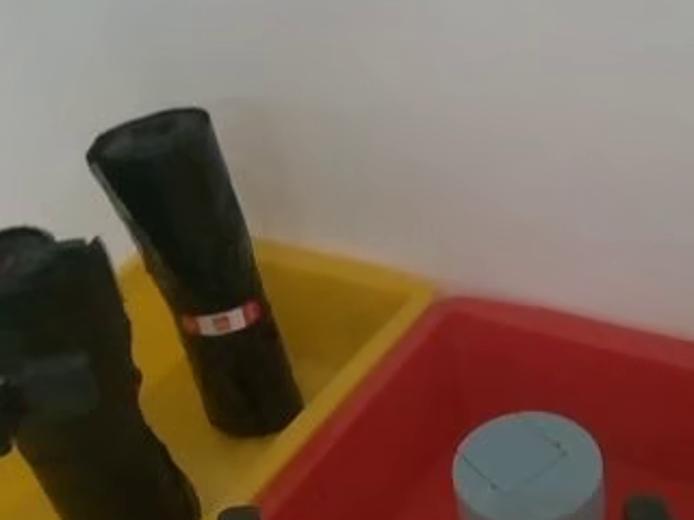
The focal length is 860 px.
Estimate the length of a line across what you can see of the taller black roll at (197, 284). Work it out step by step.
Real size: about 15.7 cm
Edges: (142, 118), (247, 434)
Size in pixels = sqrt((247 - 142)^2 + (434 - 118)^2) = 333 px
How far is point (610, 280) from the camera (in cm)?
34.7
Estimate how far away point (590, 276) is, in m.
0.35
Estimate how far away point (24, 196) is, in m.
0.55
